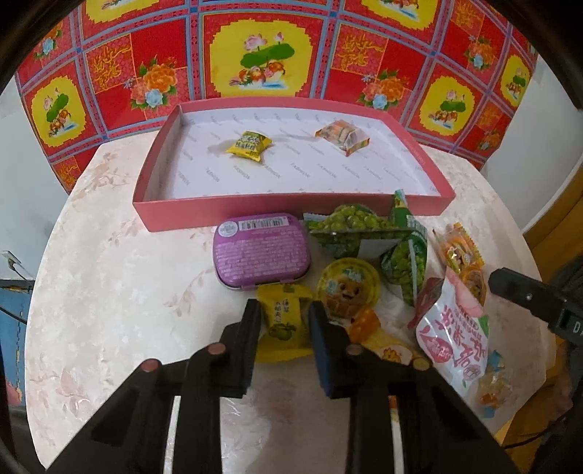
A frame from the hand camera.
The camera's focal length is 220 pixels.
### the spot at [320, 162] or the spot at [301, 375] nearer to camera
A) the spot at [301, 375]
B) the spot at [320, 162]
A)

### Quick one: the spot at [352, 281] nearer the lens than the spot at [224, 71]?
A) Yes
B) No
A)

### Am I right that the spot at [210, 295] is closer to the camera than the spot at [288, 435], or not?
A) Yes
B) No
B)

